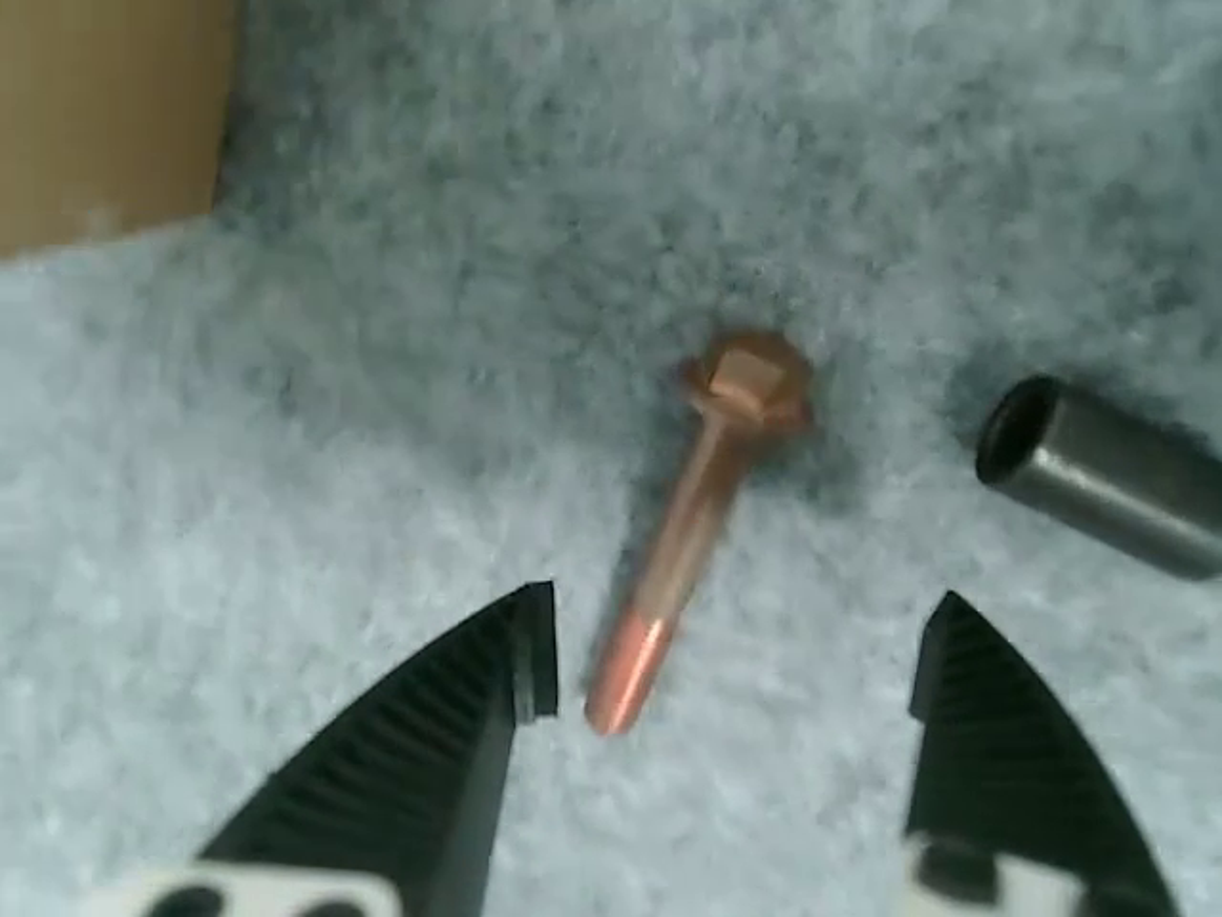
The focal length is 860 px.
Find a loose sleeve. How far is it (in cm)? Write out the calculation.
Position in the image: (1108, 480)
Edge pixels: (1087, 532), (1141, 418)
Apparent size = √((1141 − 1087)² + (532 − 418)²) = 126 px
Real size ≈ 1.8 cm
Depth = focal length × real size / apparent size = 860 × 1.8 / 126 = 12.3 cm
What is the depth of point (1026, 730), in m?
0.10
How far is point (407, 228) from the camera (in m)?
0.14
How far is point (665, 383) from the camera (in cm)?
14.4
